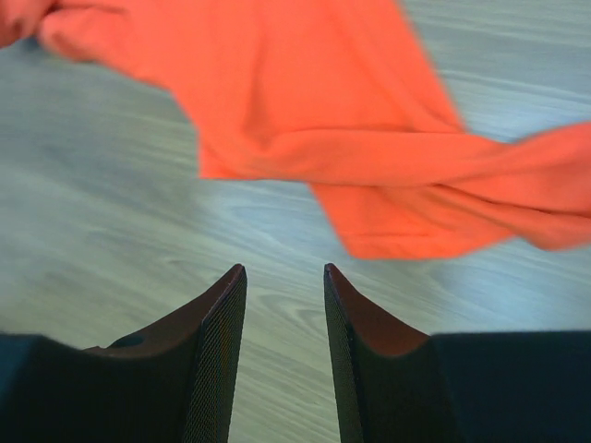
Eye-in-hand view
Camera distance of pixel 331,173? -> about 24.8 cm
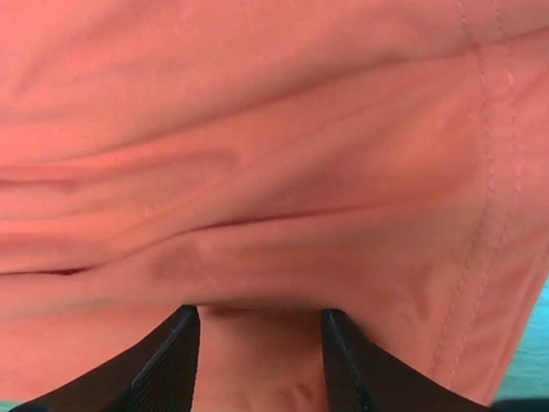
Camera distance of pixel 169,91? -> about 14.0 cm
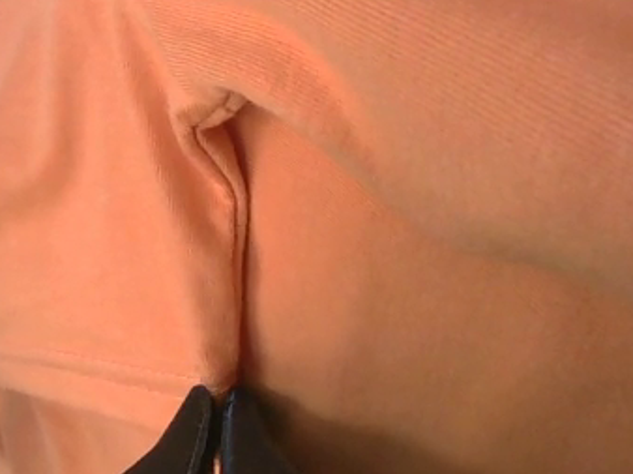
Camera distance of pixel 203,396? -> about 13.3 cm
